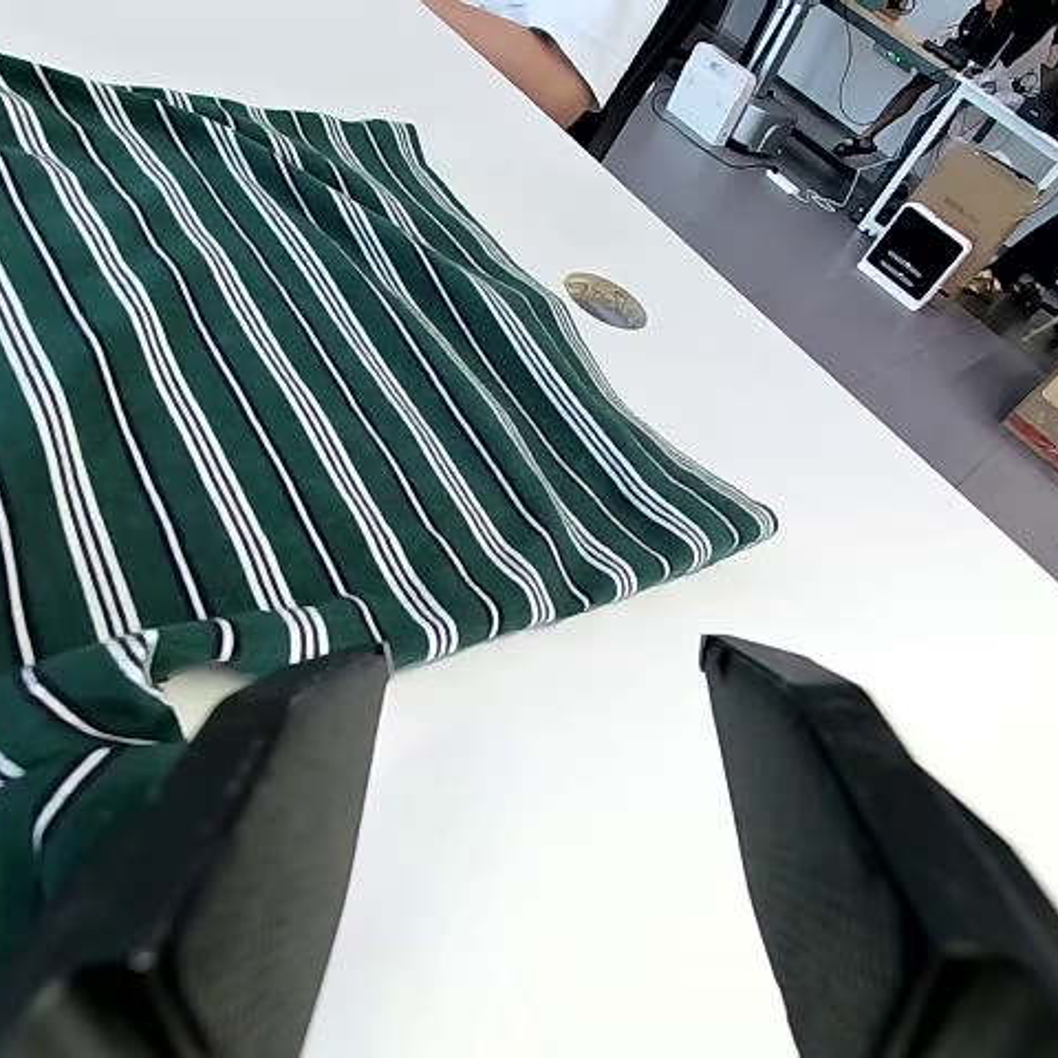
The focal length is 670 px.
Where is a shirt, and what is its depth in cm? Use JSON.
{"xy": [133, 444], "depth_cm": 19.3}
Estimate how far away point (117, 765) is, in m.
0.140
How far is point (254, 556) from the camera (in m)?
0.186
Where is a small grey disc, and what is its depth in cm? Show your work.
Position in the image: (602, 300)
Edges: (562, 279), (647, 322)
Span in pixels = √((647 - 562)² + (322 - 279)²) = 95 px
Actual span ≈ 5.4 cm
Distance = focal length × actual span / span in pixels = 670 × 5.4 / 95 = 38.1 cm
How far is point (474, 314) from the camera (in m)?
0.312
